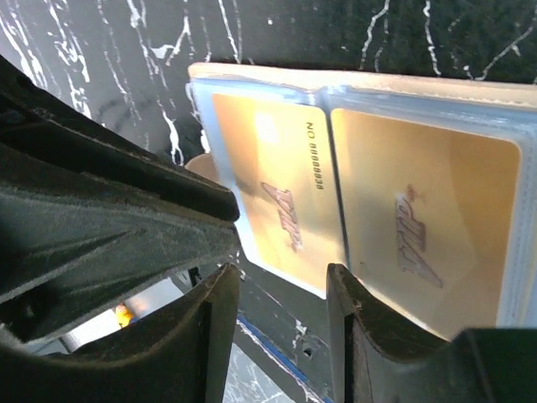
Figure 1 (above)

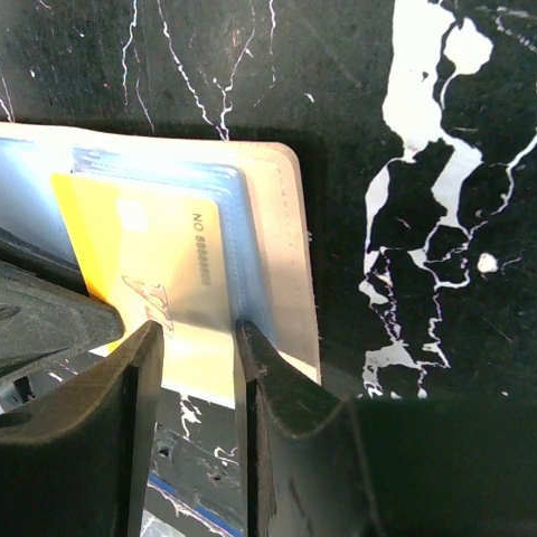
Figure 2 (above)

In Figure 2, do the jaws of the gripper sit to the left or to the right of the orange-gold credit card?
Right
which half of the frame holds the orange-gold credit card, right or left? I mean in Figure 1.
Right
